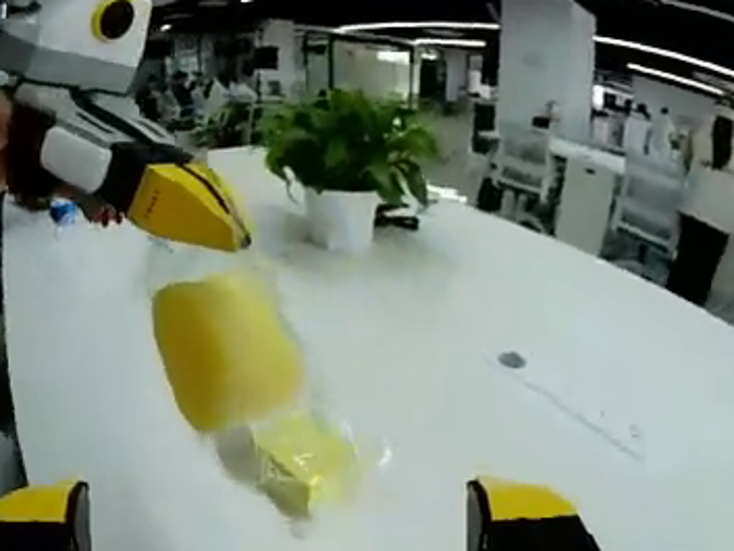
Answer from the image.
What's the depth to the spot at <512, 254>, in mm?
969 mm.

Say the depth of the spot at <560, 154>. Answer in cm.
296.8 cm.

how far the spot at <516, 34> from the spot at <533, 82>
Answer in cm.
60.9 cm.

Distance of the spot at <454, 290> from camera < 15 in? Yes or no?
No.

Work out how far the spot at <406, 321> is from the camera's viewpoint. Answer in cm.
67.5 cm.

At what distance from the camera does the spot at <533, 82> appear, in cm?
453.9 cm.

